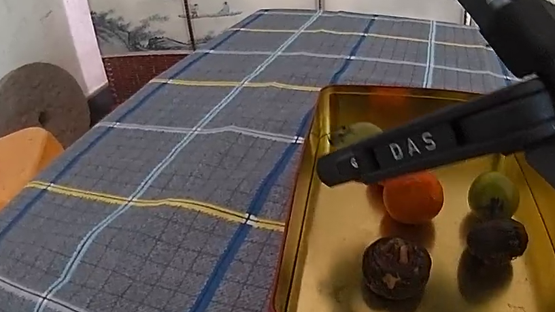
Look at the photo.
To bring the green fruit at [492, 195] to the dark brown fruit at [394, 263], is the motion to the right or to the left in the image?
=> left
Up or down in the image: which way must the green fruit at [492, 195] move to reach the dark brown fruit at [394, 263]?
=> down
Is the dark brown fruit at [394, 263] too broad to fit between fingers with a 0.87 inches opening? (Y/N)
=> Y
